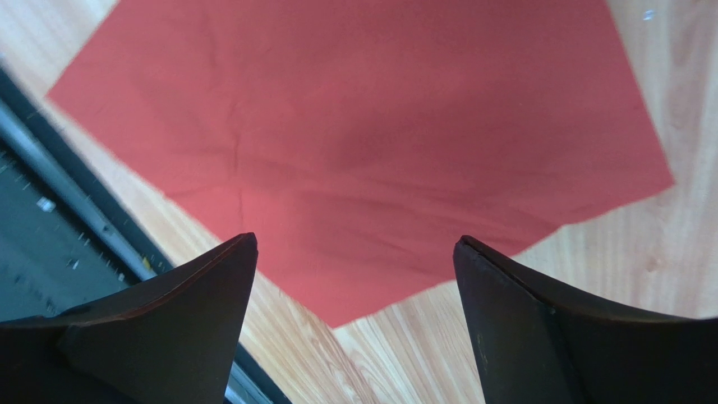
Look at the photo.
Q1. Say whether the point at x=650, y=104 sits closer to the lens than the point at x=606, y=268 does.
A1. Yep.

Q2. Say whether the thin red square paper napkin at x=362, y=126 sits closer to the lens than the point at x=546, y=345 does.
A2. Nope.

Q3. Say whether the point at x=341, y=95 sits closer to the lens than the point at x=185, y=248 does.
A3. Yep.

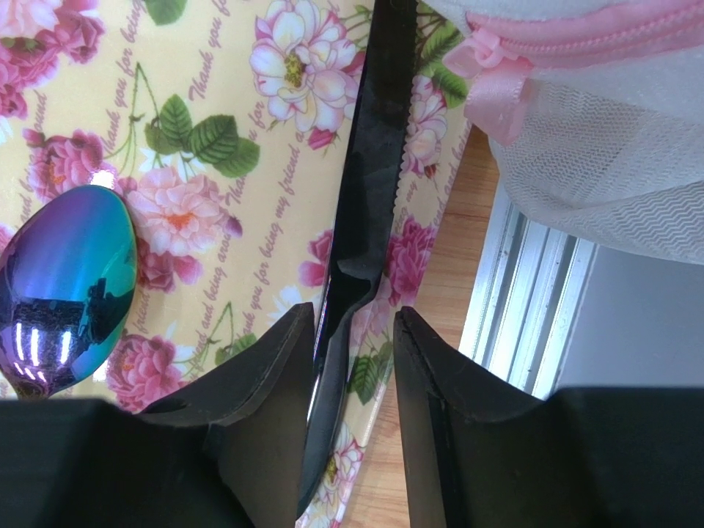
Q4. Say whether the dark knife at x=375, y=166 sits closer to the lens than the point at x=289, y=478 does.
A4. Nope.

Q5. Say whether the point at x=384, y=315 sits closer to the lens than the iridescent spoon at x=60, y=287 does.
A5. Nope.

